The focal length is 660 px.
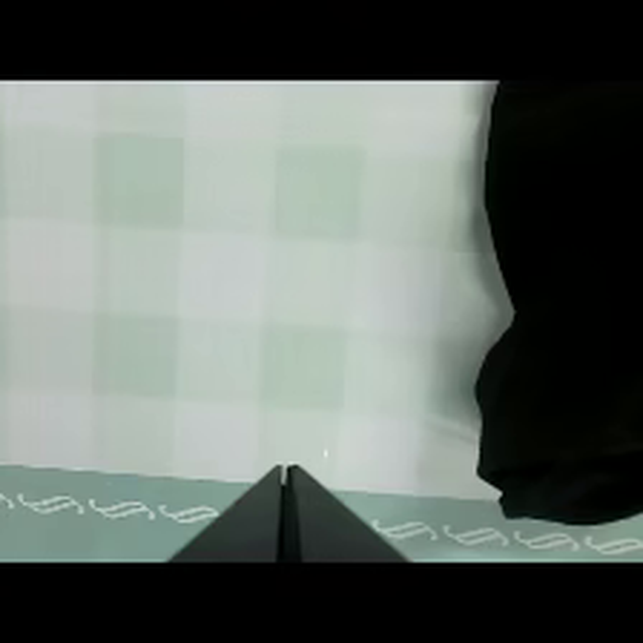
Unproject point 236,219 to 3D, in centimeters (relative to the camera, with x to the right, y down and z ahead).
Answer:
(-2.0, -6.5, 31.2)

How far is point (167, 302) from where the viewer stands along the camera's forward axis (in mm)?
321

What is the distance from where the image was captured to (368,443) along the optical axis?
0.339 meters

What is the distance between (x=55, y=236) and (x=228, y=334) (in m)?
0.094

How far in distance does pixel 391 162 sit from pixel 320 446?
144mm

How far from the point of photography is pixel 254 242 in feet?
1.032

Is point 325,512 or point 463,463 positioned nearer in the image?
point 325,512

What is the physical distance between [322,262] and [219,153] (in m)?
0.070

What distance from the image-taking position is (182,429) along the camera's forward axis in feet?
1.104

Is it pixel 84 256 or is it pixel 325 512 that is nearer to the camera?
pixel 325 512

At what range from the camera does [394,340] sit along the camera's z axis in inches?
12.85

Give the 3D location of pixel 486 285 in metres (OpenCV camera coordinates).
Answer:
(0.101, -0.035, 0.320)

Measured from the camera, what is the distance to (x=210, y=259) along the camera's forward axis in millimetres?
316

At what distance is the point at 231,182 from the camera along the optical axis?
1.009 ft

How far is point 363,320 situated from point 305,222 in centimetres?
5.5

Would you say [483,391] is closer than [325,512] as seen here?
No

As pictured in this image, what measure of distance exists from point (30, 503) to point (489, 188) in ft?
0.912

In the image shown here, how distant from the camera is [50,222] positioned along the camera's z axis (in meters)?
0.311

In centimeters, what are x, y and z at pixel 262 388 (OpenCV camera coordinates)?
(-0.8, 1.6, 33.2)

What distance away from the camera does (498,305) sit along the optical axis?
32.2 cm

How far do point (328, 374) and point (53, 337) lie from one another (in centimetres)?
13.8
